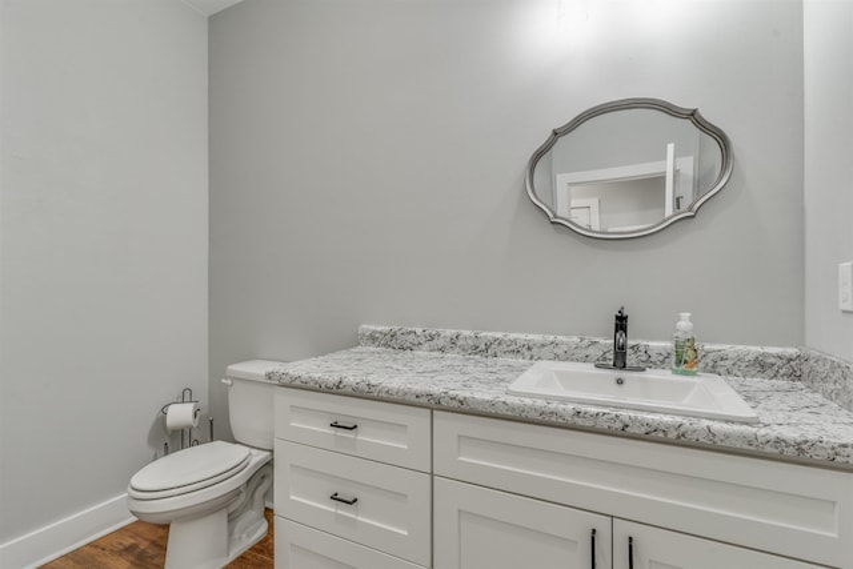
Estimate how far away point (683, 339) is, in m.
1.20
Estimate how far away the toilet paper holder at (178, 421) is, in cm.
224.1
